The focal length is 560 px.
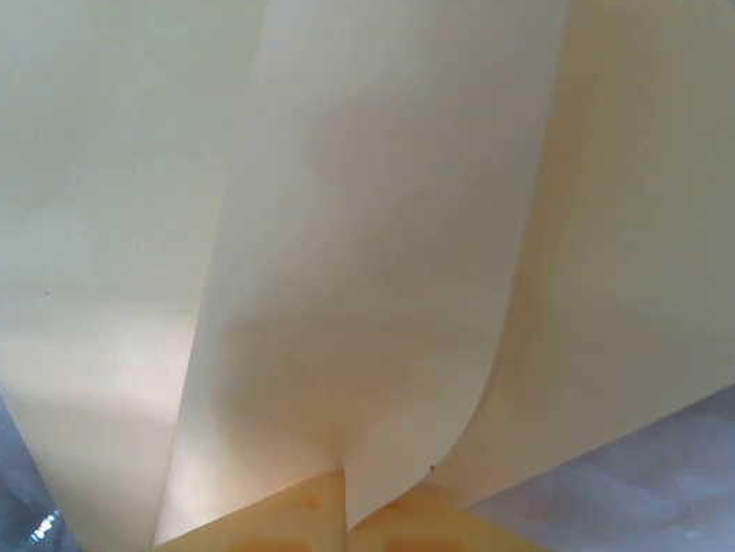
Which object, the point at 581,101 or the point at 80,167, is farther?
the point at 80,167

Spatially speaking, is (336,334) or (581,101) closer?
(581,101)

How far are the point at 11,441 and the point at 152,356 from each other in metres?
0.060

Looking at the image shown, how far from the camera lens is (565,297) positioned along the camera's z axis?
6.2 centimetres

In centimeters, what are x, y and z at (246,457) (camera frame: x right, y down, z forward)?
(-2.0, 3.1, 9.2)

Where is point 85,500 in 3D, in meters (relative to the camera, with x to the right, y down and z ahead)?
(-0.063, 0.050, 0.118)

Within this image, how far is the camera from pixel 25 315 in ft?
0.315

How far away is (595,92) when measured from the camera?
0.176ft

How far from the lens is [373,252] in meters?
0.068

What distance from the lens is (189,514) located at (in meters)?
0.105

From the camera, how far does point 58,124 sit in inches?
2.97

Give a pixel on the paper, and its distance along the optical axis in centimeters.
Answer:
(360,202), 6.6 centimeters

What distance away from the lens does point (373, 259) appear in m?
0.069

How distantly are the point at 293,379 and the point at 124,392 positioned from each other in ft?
0.120

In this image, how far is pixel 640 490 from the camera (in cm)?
7.3

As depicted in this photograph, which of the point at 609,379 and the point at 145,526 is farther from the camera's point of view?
the point at 145,526

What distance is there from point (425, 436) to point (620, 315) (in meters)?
0.031

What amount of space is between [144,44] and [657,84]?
0.185ft
